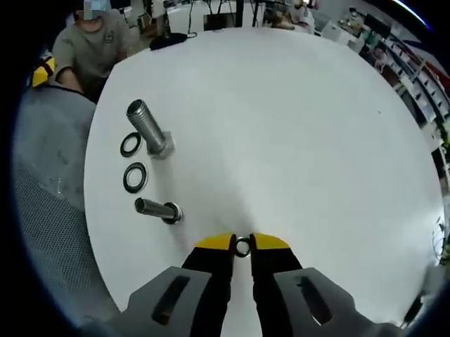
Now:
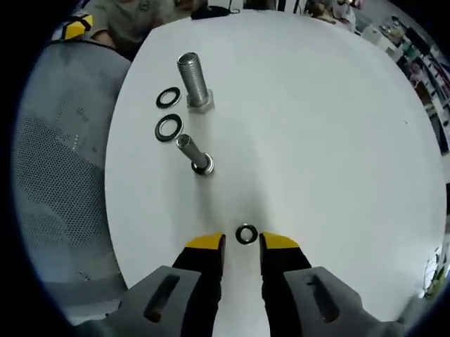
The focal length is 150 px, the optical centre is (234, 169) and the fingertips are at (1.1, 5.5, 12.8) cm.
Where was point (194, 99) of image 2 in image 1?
[152, 145]
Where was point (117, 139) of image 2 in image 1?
[91, 192]
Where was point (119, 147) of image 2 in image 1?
[94, 201]
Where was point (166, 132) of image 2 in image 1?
[133, 182]
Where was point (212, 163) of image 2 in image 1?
[180, 210]
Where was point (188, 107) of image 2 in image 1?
[149, 154]
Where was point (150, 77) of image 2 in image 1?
[113, 122]
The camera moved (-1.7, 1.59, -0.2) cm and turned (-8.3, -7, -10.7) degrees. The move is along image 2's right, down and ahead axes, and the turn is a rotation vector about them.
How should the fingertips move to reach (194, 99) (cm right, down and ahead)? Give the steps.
Same point in image 1: (152, 145)
Lens distortion: too large to triangulate
Depth ≈ 13.5 cm
Right of the camera ≈ -4.0 cm
Down from the camera ≈ -7.1 cm
Offset = (right, down, depth) - fingertips = (-4.0, -7.1, 13.5) - (1.1, 5.5, 12.8) = (-5.1, -12.6, 0.7) cm
Is that point where the fingertips would close? no
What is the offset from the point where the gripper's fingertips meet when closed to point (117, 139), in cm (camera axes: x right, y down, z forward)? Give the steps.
Same point in image 1: (91, 192)
Lens distortion: too large to triangulate
Depth ≈ 15.5 cm
Right of the camera ≈ -15.9 cm
Down from the camera ≈ -4.1 cm
Offset = (right, down, depth) - fingertips = (-15.9, -4.1, 15.5) - (1.1, 5.5, 12.8) = (-17.0, -9.6, 2.7) cm
Is that point where the fingertips would close? no
